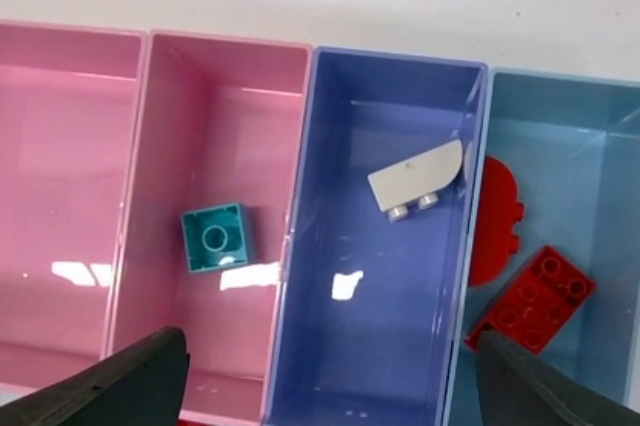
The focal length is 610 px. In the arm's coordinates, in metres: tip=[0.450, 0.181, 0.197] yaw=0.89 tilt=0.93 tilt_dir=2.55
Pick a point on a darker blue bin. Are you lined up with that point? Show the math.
Darker blue bin: at (371, 294)
Spot straight below the gripper: (379, 319)
Error right in the picture ≈ -0.004 m
Error up in the picture ≈ 0.013 m
Picture right, in the arm's axes = (cos(yaw), sin(yaw)) = (cos(0.89), sin(0.89)) = (0.629, 0.777)
Picture up, in the arm's axes = (-sin(yaw), cos(yaw)) = (-0.777, 0.629)
Move = error right · picture right + error up · picture up = -0.004 · (0.629, 0.777) + 0.013 · (-0.777, 0.629) = (-0.013, 0.005) m
Target = tip + move = (0.450, 0.181) + (-0.013, 0.005) = (0.437, 0.186) m
Distance to move = √((-0.013)² + 0.005²) = 0.014 m
Lined up (within 0.02 m)? 0.014 < 0.02, so yes
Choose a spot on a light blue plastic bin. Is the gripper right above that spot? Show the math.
Light blue plastic bin: at (579, 140)
Spot straight below the gripper: (379, 319)
Error right in the picture ≈ 0.103 m
Error up in the picture ≈ 0.094 m
Picture right, in the arm's axes = (cos(yaw), sin(yaw)) = (cos(0.89), sin(0.89)) = (0.629, 0.777)
Picture up, in the arm's axes = (-sin(yaw), cos(yaw)) = (-0.777, 0.629)
Move = error right · picture right + error up · picture up = 0.103 · (0.629, 0.777) + 0.094 · (-0.777, 0.629) = (-0.008, 0.139) m
Target = tip + move = (0.450, 0.181) + (-0.008, 0.139) = (0.442, 0.320) m
Distance to move = √((-0.008)² + 0.139²) = 0.139 m
Lined up (within 0.02 m)? 0.139 ≥ 0.02, so no
